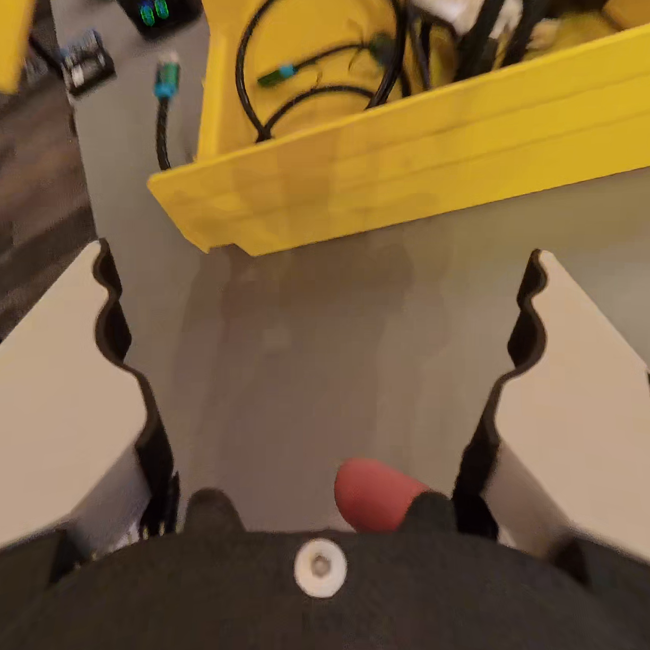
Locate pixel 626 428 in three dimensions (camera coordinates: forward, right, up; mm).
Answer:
(74, 50, -16)

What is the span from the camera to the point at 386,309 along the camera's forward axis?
249 mm

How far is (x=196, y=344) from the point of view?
0.281m

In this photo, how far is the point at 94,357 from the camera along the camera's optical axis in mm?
83

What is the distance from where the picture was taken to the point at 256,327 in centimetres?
27.1

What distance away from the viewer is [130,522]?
0.237 feet

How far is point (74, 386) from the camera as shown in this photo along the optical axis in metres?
0.078

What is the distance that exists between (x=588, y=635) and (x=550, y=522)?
16 mm

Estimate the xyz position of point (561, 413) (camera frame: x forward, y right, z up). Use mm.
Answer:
(76, 40, -14)

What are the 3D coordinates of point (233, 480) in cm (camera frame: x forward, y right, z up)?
(24.4, -5.1, -8.1)

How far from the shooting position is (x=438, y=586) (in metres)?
0.053

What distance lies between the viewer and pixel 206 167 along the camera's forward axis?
188mm

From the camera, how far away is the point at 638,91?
6.59 inches

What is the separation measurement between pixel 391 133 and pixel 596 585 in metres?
0.168
